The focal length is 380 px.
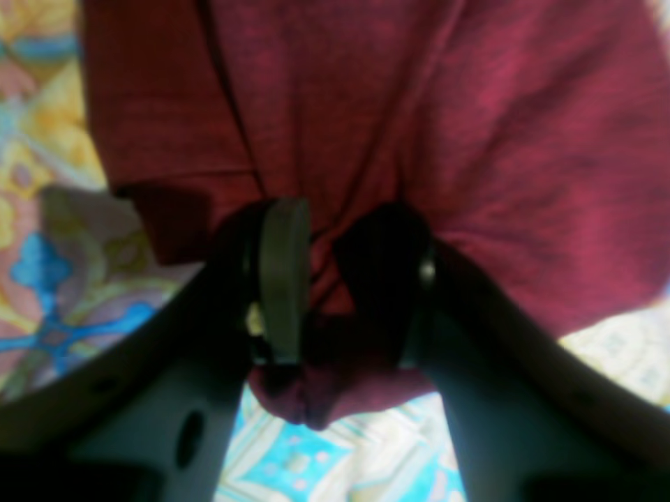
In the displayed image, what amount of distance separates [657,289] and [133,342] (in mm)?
213

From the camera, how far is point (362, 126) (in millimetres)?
126

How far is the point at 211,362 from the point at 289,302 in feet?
0.076

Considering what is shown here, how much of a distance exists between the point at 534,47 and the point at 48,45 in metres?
0.162

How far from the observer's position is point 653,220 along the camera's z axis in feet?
0.539

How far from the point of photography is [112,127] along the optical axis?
0.374 feet

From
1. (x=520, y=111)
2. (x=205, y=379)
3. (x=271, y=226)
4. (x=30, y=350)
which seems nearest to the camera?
(x=205, y=379)

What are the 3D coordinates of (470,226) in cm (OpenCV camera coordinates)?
(4.7, -0.8, 13.1)

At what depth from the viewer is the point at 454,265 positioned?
89mm

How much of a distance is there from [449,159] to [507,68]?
0.044 metres

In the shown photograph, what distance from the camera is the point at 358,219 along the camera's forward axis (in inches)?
4.82

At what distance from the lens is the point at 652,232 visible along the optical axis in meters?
0.164

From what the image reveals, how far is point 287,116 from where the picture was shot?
0.122 m

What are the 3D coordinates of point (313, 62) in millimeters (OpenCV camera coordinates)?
(-7, -62, 125)

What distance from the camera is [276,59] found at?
12.2 centimetres

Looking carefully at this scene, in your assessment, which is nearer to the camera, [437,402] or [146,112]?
[146,112]

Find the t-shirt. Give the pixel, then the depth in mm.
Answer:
(453, 139), 133 mm

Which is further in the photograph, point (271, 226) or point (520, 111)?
point (520, 111)
